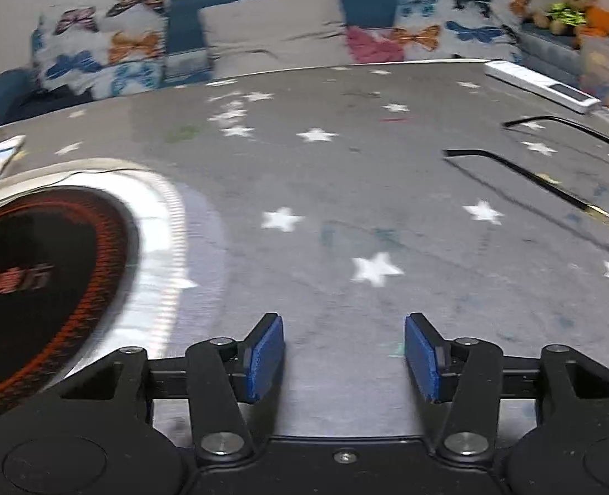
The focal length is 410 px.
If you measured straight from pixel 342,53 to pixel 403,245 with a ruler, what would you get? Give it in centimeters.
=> Approx. 154.5 centimeters.
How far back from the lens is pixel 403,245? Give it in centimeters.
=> Approx. 22.7 centimeters.
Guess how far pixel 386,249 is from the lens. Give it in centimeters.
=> Approx. 22.7 centimeters.
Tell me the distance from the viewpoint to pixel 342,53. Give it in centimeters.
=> Approx. 155.6 centimeters.
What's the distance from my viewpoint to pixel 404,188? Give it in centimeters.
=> Approx. 27.3 centimeters.
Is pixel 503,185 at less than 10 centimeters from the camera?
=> No.
